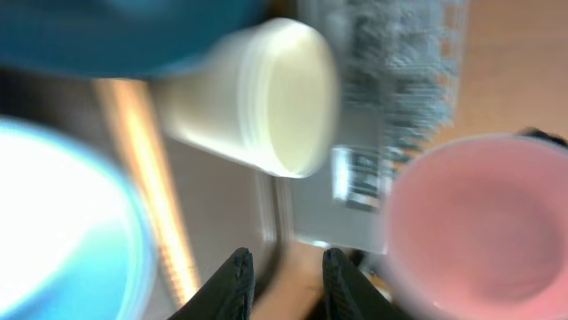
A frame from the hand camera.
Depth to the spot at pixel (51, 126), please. Approx. 131 millimetres
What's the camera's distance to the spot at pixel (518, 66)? Approx. 652 millimetres
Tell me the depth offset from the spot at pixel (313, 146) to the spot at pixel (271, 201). Approx. 116 millimetres
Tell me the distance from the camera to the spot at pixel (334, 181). Approx. 279 millimetres
